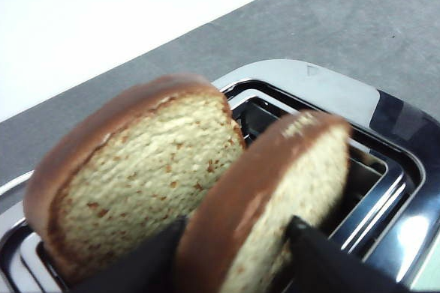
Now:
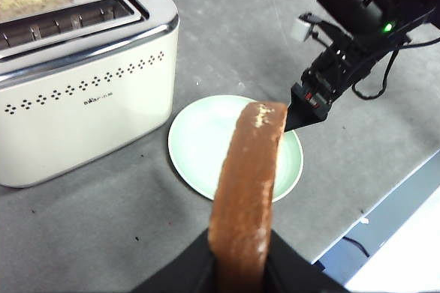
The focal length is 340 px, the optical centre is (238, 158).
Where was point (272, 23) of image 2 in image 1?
[423, 69]
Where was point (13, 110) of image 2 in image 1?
out of view
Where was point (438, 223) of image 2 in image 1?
out of view
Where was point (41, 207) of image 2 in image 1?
out of view
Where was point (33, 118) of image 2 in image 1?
out of view
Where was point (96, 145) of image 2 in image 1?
out of view
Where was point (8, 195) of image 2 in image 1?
out of view
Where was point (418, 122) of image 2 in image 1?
out of view
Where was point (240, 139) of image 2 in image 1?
moved
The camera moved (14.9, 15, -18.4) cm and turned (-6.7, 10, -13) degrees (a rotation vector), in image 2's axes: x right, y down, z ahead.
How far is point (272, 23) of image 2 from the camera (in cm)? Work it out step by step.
Same point in image 1: (423, 69)
Lens distortion: small
Corrected for the turn = (423, 69) rotated by (6.7, -10, 13) degrees = (375, 70)
Parallax in x = 375 − 272 = 103 px
Pixels from centre = 375 − 238 = 137 px
Depth = (focal length × move right − pixels from centre × move ahead) / parallax = (340 × 14.9 − 137 × (-18.4)) / 103 = (5066 − (-2520.8)) / 103 = 7586.8 / 103 = 73.7 cm
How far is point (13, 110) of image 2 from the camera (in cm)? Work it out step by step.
Same point in image 1: out of view, so can't triangulate
Depth by eye ≈ 30.9 cm
